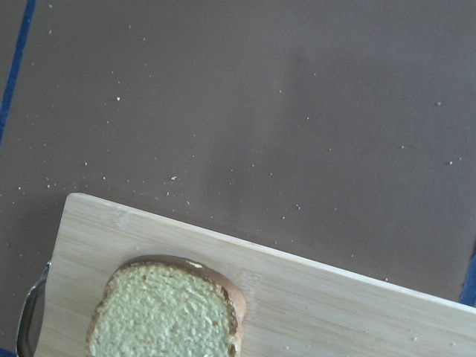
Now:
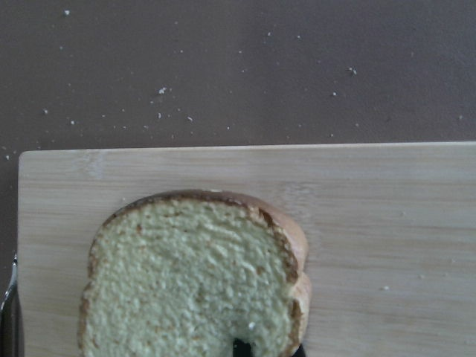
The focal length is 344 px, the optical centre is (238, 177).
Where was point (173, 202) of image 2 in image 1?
[170, 269]
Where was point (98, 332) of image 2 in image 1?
[101, 335]
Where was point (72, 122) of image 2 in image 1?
[104, 177]
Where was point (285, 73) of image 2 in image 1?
[258, 194]
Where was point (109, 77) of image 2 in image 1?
[139, 156]
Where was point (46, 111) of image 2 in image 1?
[86, 164]
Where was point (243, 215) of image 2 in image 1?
[211, 289]
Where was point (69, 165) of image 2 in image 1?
[100, 214]
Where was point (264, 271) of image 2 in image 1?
[217, 324]
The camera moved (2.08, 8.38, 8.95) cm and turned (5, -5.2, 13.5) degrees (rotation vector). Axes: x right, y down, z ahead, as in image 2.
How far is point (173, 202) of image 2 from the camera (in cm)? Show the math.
Match in image 1: (170, 269)
Lens distortion: small
With the camera's turn undone = (170, 269) rotated by (-5, 5.2, -13.5) degrees = (227, 311)
Disparity in y = 311 - 202 = 109 px
Pixels from centre = 311 - 177 = 134 px
Depth = (focal length * move down - pixels from centre * move ahead) / disparity = (344 * 8.38 - 134 * 8.95) / 109 = (2882.72 - 1199.3) / 109 = 1683.42 / 109 = 15.4 cm
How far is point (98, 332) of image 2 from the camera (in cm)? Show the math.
Match in image 1: (101, 335)
Lens distortion: small
With the camera's turn undone = (101, 335) rotated by (-5, 5.2, -13.5) degrees = (175, 393)
Disparity in x = 175 - 98 = 77 px
Pixels from centre = 175 - 238 = -63 px
Depth = (focal length * move right - pixels from centre * move ahead) / disparity = (344 * 2.08 - (-63) * 8.95) / 77 = (715.52 - (-563.85)) / 77 = 1279.37 / 77 = 16.6 cm
